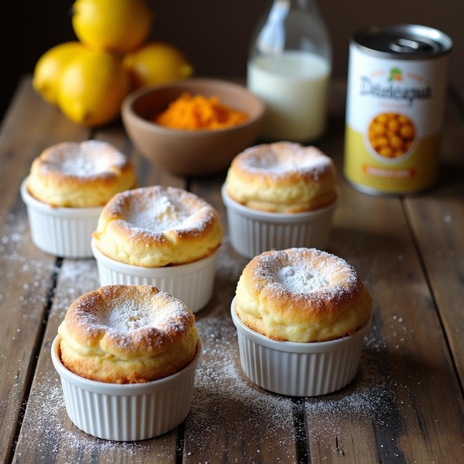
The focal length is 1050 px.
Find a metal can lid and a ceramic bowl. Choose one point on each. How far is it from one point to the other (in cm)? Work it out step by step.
Metal can lid: pixel (403, 41), depth ≈ 79.1 cm
Ceramic bowl: pixel (191, 142), depth ≈ 79.8 cm
Offset across the image ≈ 17.7 cm
Depth offset = 79.8 - 79.1 = 0.7 cm
Straight-line distance = √(offset across the image² + depth offset²) = √(17.7² + 0.7²) = 17.7 cm
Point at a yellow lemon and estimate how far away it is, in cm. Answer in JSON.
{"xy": [93, 88], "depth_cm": 85.8}
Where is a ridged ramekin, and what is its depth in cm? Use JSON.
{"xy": [127, 402], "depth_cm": 57.2}
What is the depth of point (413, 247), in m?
0.752
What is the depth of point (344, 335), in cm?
60.3
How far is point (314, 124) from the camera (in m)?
0.877
